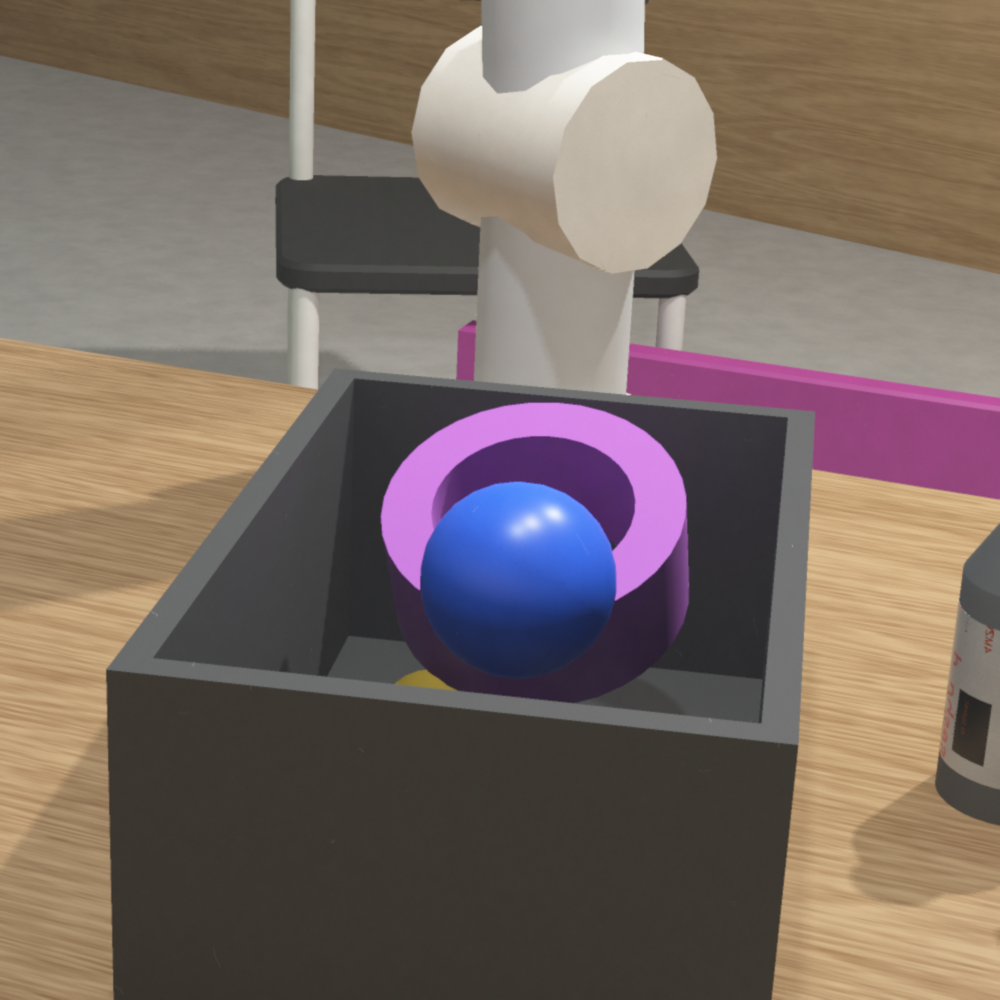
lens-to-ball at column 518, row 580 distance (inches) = 27.6
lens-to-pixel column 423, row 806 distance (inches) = 24.7
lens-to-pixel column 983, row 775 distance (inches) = 31.8
